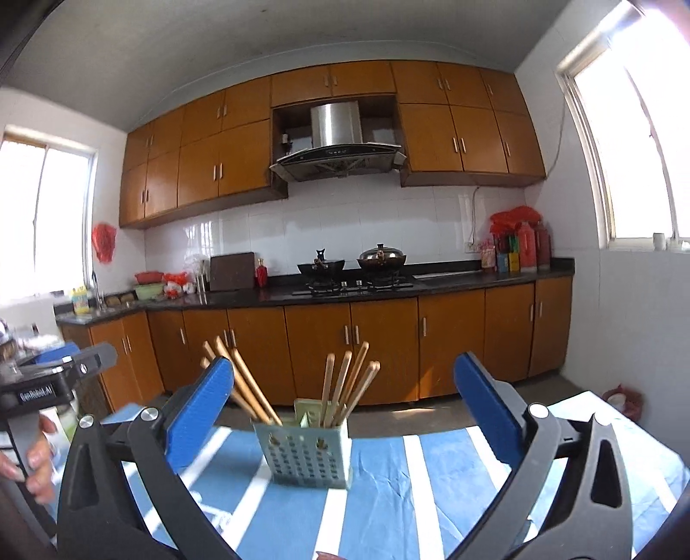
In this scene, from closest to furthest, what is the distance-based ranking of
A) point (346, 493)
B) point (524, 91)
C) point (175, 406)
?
point (175, 406) < point (346, 493) < point (524, 91)

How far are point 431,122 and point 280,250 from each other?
1477 millimetres

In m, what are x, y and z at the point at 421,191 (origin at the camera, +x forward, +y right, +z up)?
(1.921, 0.591, 0.685)

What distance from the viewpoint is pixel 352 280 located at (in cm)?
174.1

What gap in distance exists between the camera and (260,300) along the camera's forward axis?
60.04 inches

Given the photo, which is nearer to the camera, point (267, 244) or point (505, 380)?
point (505, 380)

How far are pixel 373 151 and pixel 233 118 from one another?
3.587 feet

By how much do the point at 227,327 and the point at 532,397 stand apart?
200.5 centimetres

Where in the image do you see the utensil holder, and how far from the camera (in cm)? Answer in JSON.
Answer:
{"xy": [308, 452], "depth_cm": 31.7}

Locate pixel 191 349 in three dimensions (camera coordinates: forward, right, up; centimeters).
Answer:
(156.6, -105.0, -47.6)

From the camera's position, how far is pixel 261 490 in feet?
1.034

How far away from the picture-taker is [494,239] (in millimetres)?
1820

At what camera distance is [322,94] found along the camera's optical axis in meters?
1.546

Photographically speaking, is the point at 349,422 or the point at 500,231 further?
the point at 500,231

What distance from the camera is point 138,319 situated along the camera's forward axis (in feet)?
4.869

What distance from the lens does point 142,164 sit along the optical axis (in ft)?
5.560

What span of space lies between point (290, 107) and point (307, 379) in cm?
185.9

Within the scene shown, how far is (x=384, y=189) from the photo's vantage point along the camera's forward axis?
1943mm
